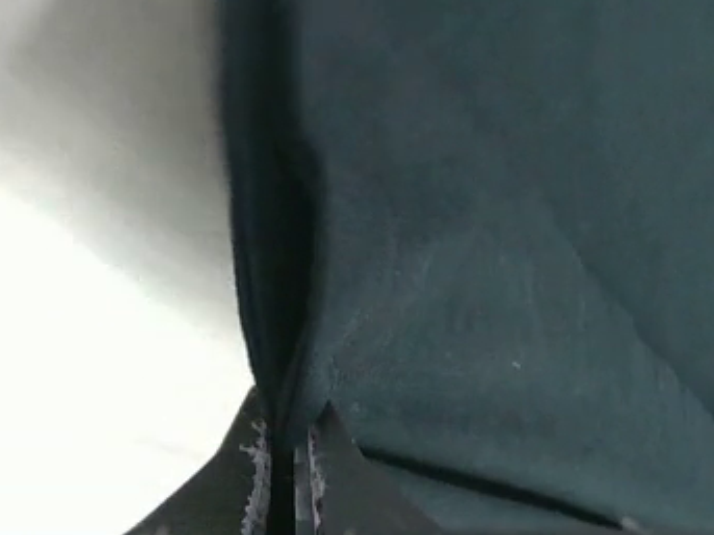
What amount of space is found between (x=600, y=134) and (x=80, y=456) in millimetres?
224

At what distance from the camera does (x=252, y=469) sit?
0.102 meters

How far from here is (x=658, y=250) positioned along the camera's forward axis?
378 mm

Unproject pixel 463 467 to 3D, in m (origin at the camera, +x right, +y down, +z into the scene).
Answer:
(0.039, 0.073, 0.299)

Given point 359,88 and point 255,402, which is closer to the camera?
point 255,402

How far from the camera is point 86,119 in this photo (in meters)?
0.203

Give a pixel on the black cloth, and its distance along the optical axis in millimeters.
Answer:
(536,153), 306 millimeters

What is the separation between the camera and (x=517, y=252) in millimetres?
309

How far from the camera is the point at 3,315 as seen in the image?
21.0cm

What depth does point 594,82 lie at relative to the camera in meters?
0.310

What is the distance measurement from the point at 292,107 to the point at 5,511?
0.146 m

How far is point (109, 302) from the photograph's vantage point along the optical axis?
0.228 m

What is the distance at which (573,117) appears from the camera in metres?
0.311

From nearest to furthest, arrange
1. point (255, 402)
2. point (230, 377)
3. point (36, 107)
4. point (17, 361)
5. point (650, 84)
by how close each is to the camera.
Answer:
point (255, 402), point (36, 107), point (17, 361), point (230, 377), point (650, 84)

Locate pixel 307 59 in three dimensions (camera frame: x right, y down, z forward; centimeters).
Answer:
(-1.4, -5.8, 23.0)

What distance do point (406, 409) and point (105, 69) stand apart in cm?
14.9

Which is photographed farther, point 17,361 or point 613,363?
point 613,363

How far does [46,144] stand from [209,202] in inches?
1.99
